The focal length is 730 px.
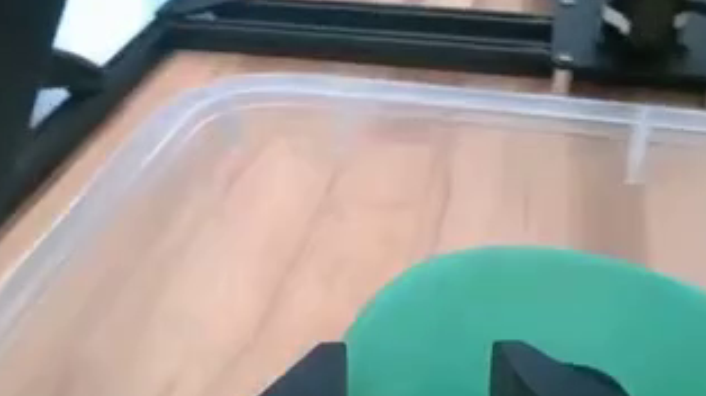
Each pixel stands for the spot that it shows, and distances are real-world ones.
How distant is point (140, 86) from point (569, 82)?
0.314 metres

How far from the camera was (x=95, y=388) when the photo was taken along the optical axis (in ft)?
1.051

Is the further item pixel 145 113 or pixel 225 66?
pixel 225 66

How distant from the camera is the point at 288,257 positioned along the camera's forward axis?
15.34 inches

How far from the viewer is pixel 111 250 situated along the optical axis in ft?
1.302

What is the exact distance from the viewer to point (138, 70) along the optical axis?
1.822 ft

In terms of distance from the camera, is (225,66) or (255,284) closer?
(255,284)

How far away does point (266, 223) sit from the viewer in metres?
0.414

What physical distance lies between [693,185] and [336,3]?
1.107ft

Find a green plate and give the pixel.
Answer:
(628, 318)

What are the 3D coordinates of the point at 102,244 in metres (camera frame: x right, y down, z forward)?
(-0.138, 0.026, 0.402)

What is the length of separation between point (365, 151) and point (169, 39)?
0.224m

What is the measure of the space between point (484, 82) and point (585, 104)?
0.078m

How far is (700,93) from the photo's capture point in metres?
0.512

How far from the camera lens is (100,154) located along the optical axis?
1.563 ft

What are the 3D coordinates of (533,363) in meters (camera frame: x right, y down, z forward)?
(0.024, 0.022, 0.095)

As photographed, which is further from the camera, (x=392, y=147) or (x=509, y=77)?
(x=509, y=77)

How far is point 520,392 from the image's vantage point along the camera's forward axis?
90 millimetres
